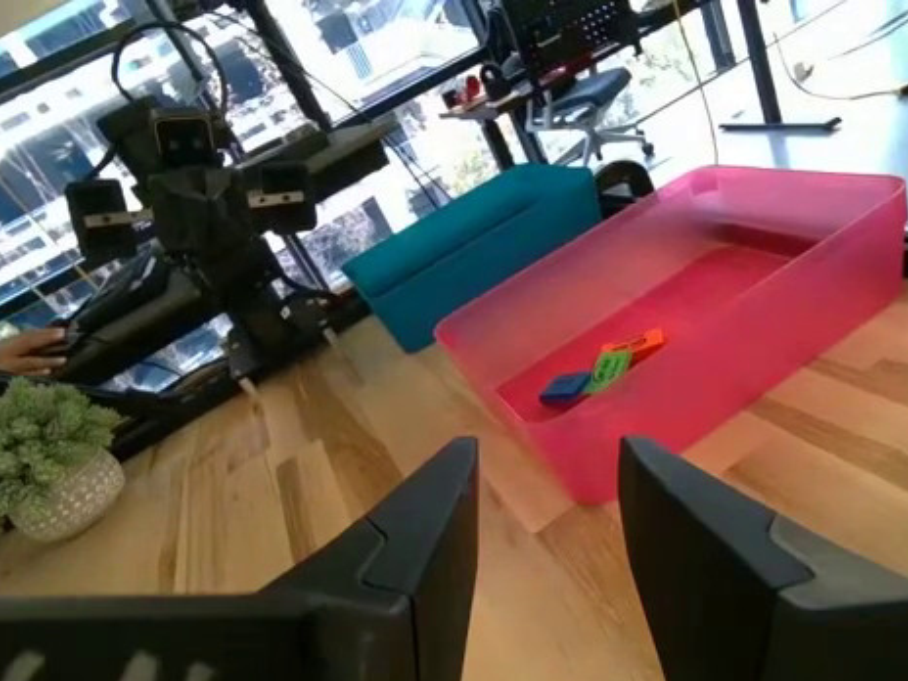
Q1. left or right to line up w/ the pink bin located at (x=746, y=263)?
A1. Hmm, right.

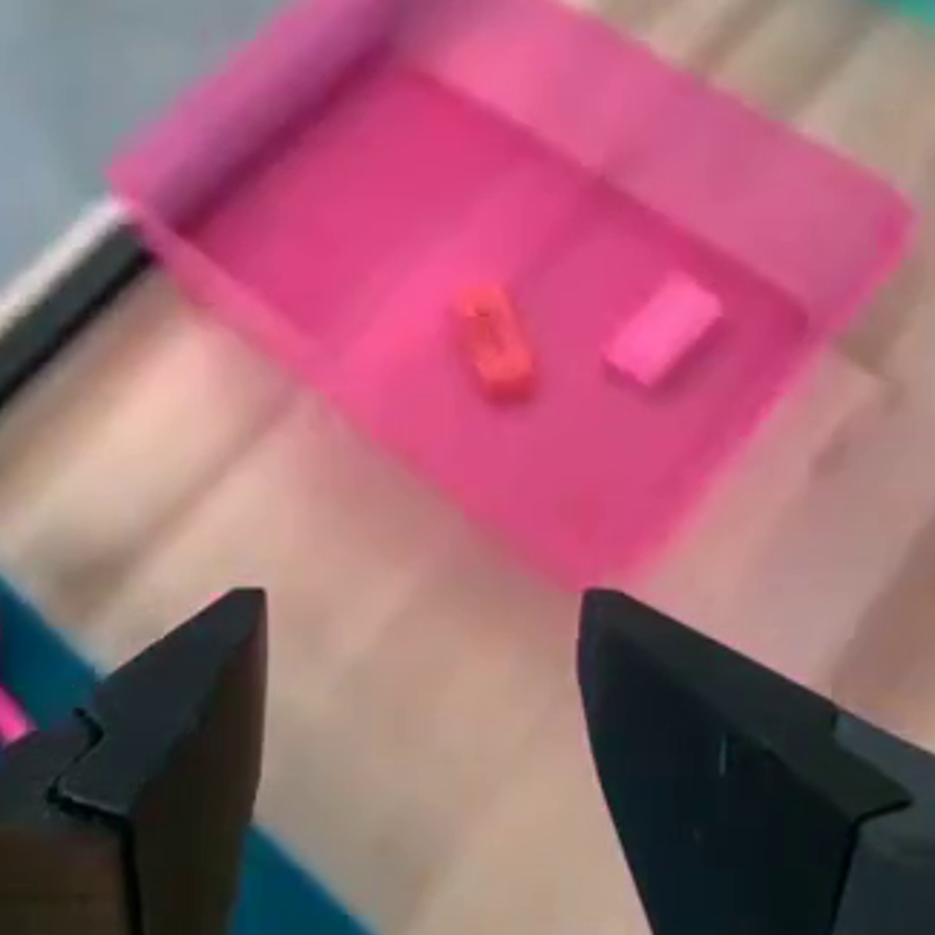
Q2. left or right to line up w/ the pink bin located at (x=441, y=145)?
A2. Hmm, right.

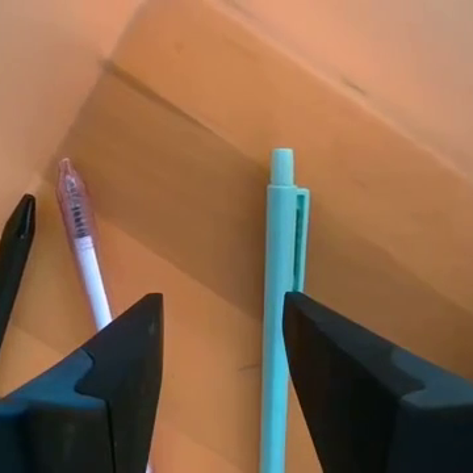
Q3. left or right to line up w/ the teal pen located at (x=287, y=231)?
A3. Hmm, right.

